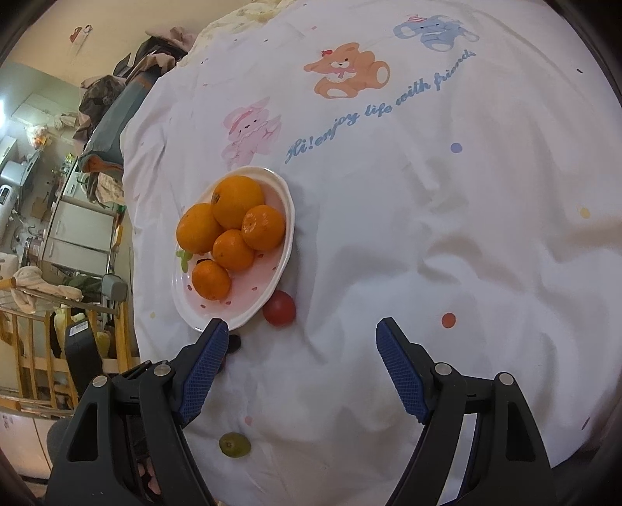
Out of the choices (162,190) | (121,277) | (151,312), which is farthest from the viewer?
(121,277)

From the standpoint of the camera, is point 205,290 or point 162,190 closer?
point 205,290

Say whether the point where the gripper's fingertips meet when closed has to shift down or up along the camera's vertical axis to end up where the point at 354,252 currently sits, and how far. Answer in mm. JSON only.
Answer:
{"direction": "up", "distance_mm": 42}

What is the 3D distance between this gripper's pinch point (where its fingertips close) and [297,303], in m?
0.080

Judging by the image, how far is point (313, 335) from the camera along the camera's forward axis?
19.3 centimetres

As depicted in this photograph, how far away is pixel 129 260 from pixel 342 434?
2.118 meters

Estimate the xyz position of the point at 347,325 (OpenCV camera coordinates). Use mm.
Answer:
(35, 51, 180)

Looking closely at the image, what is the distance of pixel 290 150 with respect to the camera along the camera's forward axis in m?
0.254

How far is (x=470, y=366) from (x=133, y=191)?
2.098ft

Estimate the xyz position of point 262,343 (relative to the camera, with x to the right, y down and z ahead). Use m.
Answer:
(-0.038, 0.081, 0.221)

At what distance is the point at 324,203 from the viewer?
214 mm

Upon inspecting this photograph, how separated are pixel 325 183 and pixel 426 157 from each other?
9.7 centimetres

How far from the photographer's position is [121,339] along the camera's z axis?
3.676ft

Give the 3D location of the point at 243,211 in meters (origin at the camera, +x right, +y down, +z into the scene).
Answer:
(-0.059, -0.048, 0.236)

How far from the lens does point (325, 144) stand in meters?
0.229

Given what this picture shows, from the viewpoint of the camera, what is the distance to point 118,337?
1.142m

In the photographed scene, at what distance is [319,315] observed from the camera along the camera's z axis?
19.4cm

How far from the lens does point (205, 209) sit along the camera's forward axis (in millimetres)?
262

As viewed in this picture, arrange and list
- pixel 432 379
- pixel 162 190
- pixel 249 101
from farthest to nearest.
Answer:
pixel 162 190 → pixel 249 101 → pixel 432 379

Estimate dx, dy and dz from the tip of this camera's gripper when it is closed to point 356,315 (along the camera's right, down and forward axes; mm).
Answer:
(41, 7, 50)

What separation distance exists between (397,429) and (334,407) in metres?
0.051

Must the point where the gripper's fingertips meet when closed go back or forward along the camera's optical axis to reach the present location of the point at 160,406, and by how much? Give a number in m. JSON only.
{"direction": "back", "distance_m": 0.075}

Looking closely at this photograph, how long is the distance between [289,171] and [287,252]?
0.100m

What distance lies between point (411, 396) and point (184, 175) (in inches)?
16.80

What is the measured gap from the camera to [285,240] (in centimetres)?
21.4

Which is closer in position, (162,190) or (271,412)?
(271,412)
